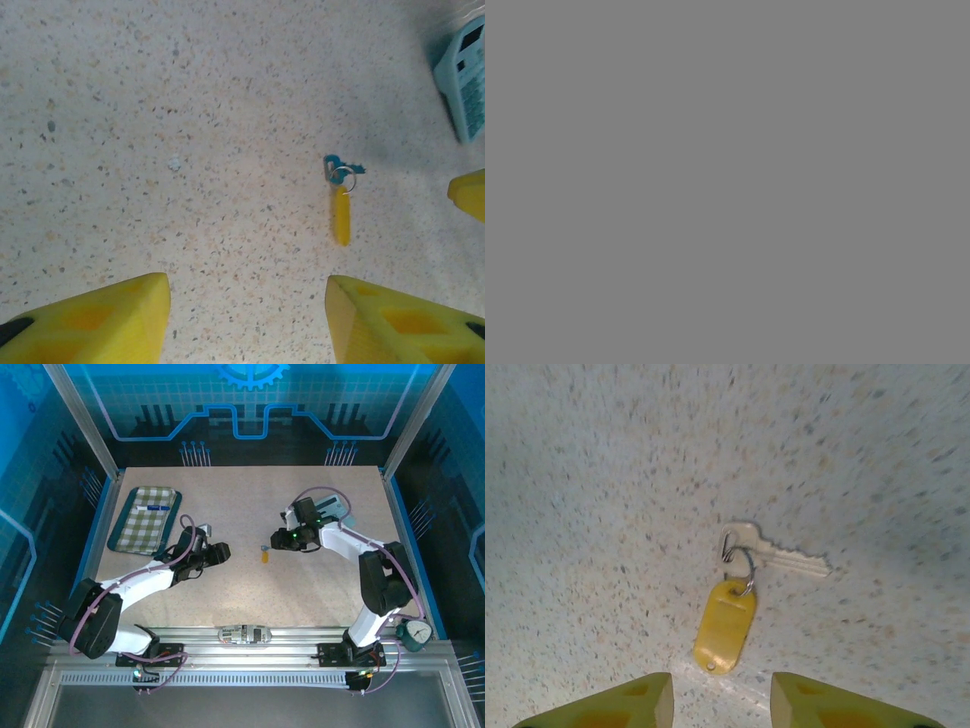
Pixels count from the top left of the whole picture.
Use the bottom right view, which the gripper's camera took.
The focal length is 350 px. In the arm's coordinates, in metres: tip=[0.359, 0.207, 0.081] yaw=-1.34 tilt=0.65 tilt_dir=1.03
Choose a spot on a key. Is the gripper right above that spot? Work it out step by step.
Key: at (774, 552)
Spot straight below the gripper: (798, 632)
Offset right in the picture ~ -0.010 m
Offset up in the picture ~ 0.035 m
Picture right, in the arm's axes = (cos(yaw), sin(yaw)) = (cos(-1.34), sin(-1.34)) = (0.229, -0.973)
Picture up, in the arm's axes = (-sin(yaw), cos(yaw)) = (0.973, 0.229)
Move = offset right * picture right + offset up * picture up = -0.010 * (0.229, -0.973) + 0.035 * (0.973, 0.229) = (0.032, 0.018) m
Target = tip + move = (0.359, 0.207) + (0.032, 0.018) = (0.391, 0.225) m
Distance to move = sqrt(0.032**2 + 0.018**2) = 0.037 m
Lined up (within 0.02 m)? 0.037 >= 0.02, so no
